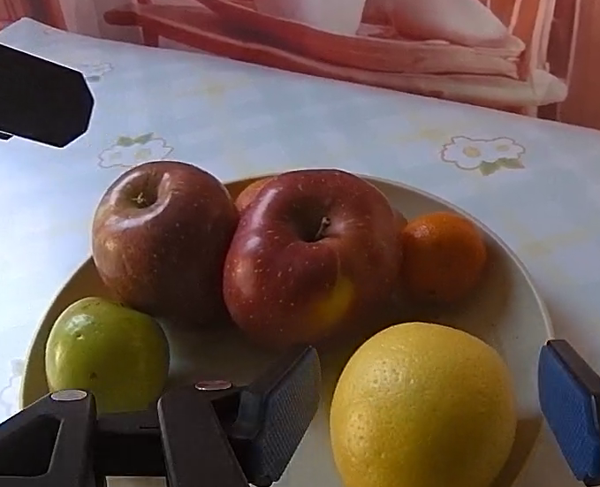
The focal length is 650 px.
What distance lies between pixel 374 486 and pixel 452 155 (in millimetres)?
218

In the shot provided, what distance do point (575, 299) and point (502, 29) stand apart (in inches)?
10.29

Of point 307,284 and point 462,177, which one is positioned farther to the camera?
point 462,177

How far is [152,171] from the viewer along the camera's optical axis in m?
0.258

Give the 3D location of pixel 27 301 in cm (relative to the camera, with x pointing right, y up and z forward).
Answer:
(-13.3, -2.9, 30.2)

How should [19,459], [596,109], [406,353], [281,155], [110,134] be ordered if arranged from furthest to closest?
[596,109]
[110,134]
[281,155]
[406,353]
[19,459]

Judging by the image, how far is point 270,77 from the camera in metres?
0.439

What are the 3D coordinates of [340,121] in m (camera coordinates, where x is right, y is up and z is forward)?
(0.023, 0.071, 0.383)

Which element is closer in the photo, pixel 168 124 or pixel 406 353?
pixel 406 353

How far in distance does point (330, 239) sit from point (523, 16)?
30.3 centimetres

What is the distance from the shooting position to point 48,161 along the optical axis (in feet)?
1.285

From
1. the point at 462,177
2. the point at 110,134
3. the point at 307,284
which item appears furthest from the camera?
the point at 110,134

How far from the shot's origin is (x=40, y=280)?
312 mm

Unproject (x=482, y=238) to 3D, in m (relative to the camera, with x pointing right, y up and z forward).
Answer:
(0.071, 0.002, 0.254)

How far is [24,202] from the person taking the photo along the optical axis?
0.362 m

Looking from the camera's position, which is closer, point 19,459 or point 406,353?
point 19,459

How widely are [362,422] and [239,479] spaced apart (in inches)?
4.08

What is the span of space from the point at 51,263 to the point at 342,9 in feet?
1.006

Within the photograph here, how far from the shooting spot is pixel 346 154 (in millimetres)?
356

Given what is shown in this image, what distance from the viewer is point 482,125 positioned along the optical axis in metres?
0.364

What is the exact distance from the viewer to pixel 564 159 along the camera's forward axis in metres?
0.333

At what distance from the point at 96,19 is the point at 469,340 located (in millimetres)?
607

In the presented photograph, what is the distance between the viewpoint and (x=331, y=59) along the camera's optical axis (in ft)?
1.752
